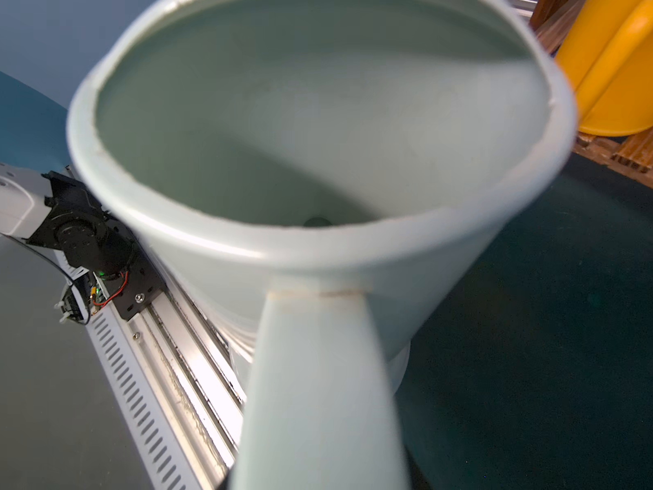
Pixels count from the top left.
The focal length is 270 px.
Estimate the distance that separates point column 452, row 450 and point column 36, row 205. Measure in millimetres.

about 513 mm

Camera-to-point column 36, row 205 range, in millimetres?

about 288 mm

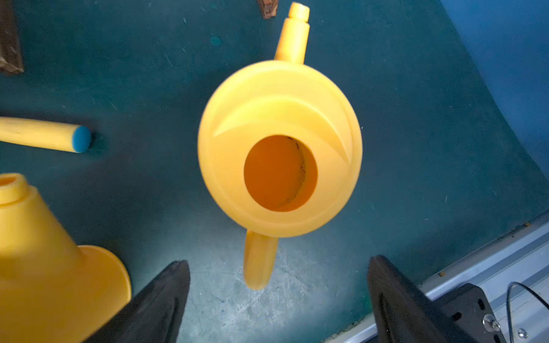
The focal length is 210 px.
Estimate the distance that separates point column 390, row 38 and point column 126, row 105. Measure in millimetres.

about 355 mm

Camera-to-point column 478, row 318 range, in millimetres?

about 242 mm

